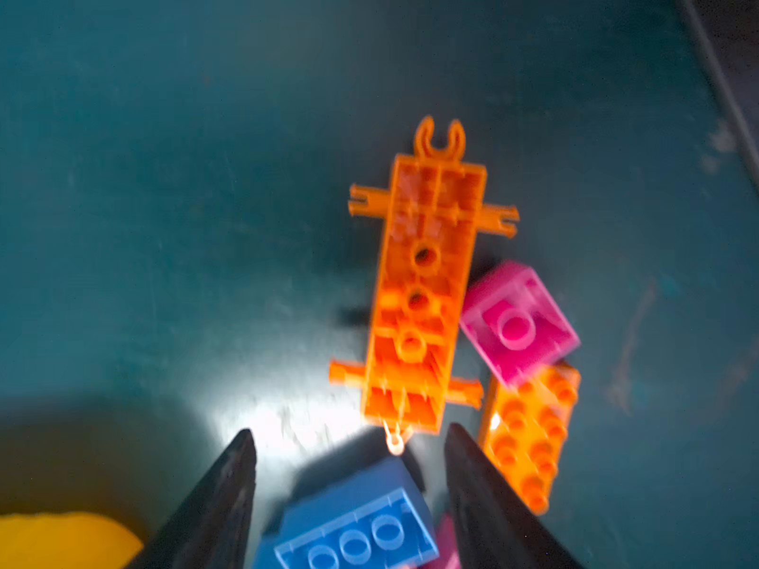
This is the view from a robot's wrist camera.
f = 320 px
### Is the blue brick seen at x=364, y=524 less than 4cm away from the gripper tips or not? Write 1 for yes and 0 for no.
0

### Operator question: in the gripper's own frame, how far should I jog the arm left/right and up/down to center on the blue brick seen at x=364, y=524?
right 1.0cm; down 6.9cm

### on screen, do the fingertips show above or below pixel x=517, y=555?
above

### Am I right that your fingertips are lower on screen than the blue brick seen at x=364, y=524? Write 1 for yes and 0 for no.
0

